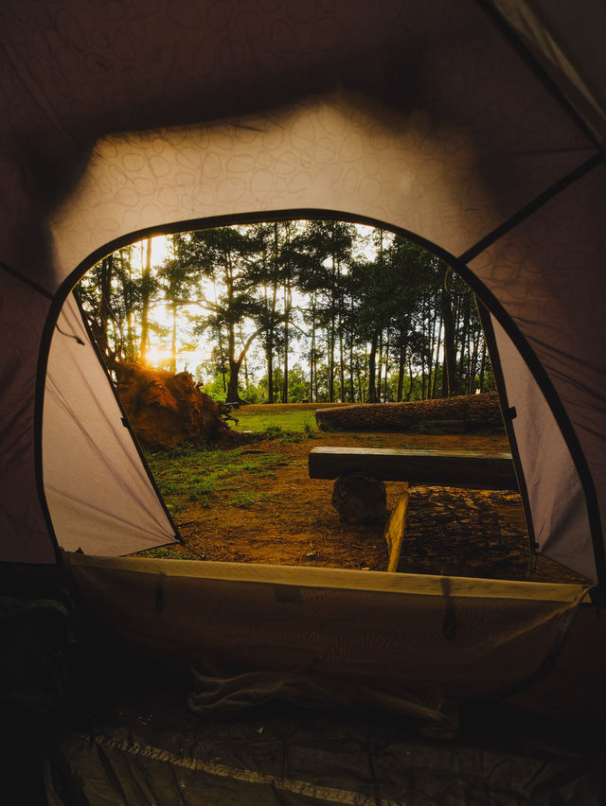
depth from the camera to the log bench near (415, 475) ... 284.0 cm
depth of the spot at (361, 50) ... 129.8 cm
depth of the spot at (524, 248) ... 144.7 cm
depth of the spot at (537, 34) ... 115.8 cm
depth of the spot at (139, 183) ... 157.3 cm
